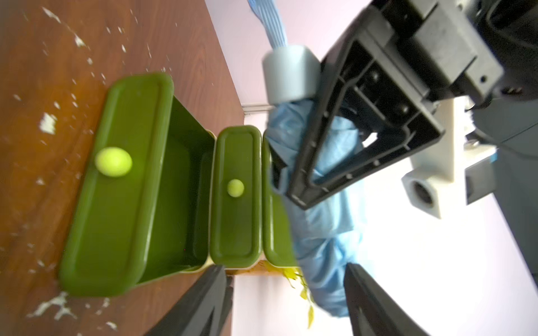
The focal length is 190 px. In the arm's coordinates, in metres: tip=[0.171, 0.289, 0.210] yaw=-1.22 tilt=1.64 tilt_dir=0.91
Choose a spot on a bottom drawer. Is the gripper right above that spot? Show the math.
Bottom drawer: pixel (122, 186)
Spot straight below the gripper: left of the image
Error right in the image ≈ -0.061 m (measured in the arm's xy plane; from this camera angle, the point appears right of the landing spot)
Error up in the image ≈ 0.071 m
Image right, in the arm's axes = (cos(yaw), sin(yaw)) = (cos(-1.22), sin(-1.22)) = (0.344, -0.939)
Image up, in the arm's axes = (-sin(yaw), cos(yaw)) = (0.939, 0.344)
Move = error right × image right + error up × image up = -0.061 × (0.344, -0.939) + 0.071 × (0.939, 0.344) = (0.046, 0.082) m
Target = tip + move = (0.171, 0.289) + (0.046, 0.082) = (0.217, 0.371) m
Length of the move = √(0.046² + 0.082²) = 0.094 m
Lined up (within 0.02 m)? 0.094 ≥ 0.02, so no
